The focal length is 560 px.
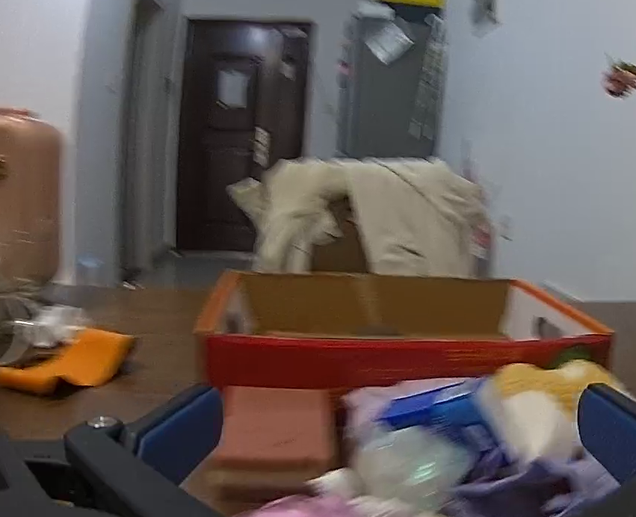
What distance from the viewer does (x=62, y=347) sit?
1.739 feet

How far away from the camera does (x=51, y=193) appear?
2.162ft

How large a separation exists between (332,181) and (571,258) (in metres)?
0.738

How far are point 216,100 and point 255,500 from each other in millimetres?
4796

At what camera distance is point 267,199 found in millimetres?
1325

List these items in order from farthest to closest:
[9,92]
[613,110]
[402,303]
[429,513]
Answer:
[9,92] > [613,110] > [402,303] > [429,513]

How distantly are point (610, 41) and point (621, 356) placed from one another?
106.5 centimetres

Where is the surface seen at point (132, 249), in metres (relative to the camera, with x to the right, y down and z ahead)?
(-1.428, -0.068, 4.125)

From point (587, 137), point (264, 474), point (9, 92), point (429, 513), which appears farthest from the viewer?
point (9, 92)

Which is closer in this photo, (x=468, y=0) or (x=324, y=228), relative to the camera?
(x=324, y=228)

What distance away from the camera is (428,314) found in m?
0.627

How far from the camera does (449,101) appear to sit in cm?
290.5

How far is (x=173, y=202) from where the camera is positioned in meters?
4.893

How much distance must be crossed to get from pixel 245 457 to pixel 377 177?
1.062 metres

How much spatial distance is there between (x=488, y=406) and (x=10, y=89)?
302.3cm

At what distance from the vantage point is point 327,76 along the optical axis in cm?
473.0

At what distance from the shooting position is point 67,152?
2672 millimetres

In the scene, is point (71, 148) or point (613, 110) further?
point (71, 148)

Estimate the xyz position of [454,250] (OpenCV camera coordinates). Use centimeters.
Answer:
(31.3, -1.8, 126.5)

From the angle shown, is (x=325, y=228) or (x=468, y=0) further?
(x=468, y=0)

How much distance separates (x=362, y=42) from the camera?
3052 mm

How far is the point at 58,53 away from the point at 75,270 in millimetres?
1138

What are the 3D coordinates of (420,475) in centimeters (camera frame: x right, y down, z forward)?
(4.9, 11.0, 26.4)
